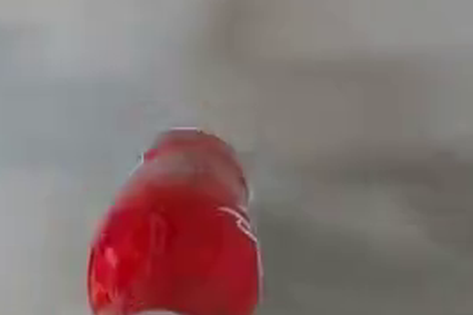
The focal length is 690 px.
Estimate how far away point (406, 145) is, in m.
0.393
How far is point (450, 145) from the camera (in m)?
0.378
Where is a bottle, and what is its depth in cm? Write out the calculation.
Location: (174, 252)
Opposite edges: (91, 307), (252, 313)
Span in the image = √((252 − 91)² + (313 − 307)²) = 161 px
True span ≈ 4.0 cm
Distance = focal length × true span ÷ span in the image = 690 × 4.0 ÷ 161 = 17.1 cm
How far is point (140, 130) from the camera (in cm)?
51.1
